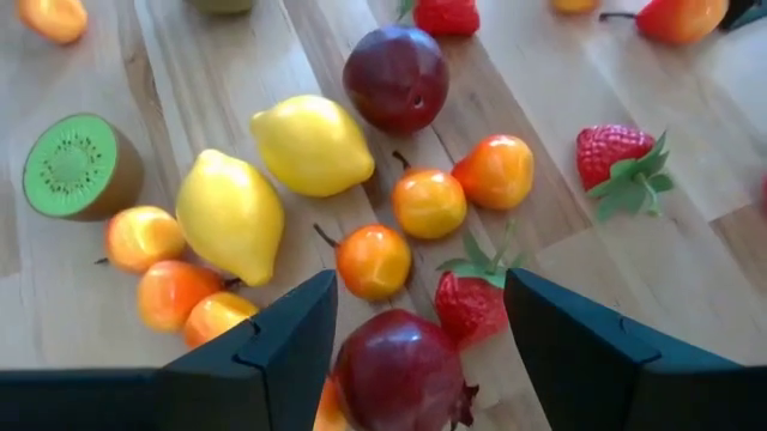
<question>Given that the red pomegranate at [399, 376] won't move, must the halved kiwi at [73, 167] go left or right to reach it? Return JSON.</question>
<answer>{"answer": "right"}</answer>
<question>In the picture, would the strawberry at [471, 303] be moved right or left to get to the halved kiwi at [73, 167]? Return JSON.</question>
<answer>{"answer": "left"}</answer>
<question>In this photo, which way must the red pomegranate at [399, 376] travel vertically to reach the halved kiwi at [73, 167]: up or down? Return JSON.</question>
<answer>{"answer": "up"}</answer>
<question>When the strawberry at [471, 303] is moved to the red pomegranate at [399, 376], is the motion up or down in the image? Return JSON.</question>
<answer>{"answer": "down"}</answer>
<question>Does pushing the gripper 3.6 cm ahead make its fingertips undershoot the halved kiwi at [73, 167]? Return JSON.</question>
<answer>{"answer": true}</answer>
